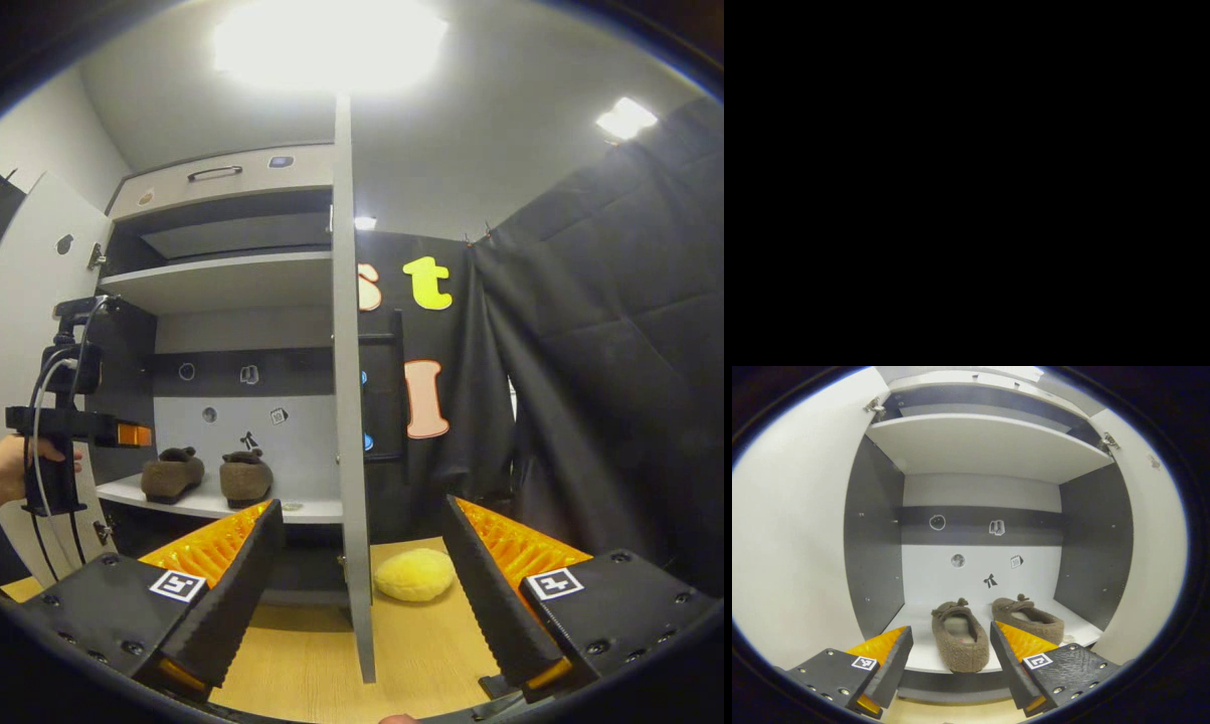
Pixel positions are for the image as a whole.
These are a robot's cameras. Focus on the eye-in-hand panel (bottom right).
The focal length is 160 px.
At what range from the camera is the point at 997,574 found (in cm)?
47.0

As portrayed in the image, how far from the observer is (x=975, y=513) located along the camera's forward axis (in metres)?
0.447

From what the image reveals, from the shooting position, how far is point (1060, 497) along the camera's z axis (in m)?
0.475

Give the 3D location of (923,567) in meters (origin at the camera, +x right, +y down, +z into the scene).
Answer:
(-0.137, 0.073, 0.442)

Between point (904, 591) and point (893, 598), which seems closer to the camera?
point (893, 598)

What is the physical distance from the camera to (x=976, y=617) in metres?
0.392

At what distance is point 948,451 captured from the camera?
0.998ft

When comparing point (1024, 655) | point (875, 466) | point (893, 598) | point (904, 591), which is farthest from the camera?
point (904, 591)

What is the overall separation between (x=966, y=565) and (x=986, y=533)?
0.392ft

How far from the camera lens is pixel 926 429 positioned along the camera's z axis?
0.208 m

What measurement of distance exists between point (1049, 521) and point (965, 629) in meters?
0.429

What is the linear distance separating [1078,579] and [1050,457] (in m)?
0.385

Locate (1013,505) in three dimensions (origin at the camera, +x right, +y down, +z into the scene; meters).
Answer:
(0.129, -0.133, 0.458)

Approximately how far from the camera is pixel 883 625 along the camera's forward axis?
27.4 cm

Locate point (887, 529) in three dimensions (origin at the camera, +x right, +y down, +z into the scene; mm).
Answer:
(-189, -41, 329)

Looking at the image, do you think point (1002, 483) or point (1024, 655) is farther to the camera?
point (1002, 483)

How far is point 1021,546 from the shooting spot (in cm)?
47.1

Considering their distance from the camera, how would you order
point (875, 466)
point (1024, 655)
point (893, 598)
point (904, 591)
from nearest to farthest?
point (1024, 655), point (875, 466), point (893, 598), point (904, 591)

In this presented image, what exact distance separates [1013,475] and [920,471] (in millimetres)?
281

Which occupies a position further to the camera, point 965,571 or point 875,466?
point 965,571

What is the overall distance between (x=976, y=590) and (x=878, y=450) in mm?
490

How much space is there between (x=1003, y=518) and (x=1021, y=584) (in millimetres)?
238

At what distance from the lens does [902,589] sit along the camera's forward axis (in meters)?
0.424
